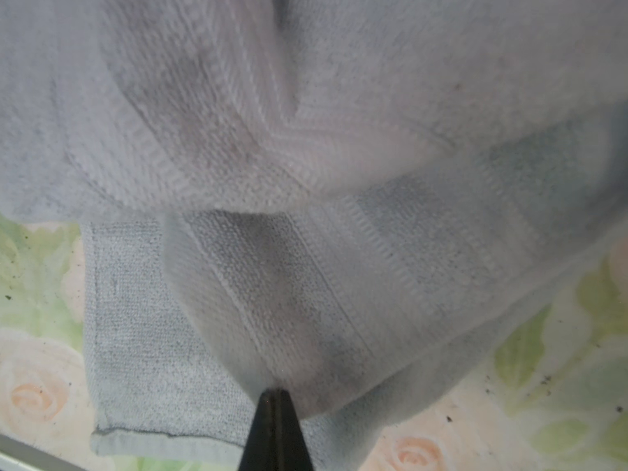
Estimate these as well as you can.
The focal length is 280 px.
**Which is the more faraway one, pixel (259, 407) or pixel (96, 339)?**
Pixel (96, 339)

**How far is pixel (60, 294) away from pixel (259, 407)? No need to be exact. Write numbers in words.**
Twelve centimetres

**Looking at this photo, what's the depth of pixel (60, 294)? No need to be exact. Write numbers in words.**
Twelve centimetres

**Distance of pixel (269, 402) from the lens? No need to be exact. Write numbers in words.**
Eight centimetres

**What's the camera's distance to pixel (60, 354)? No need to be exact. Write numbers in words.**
Twelve centimetres

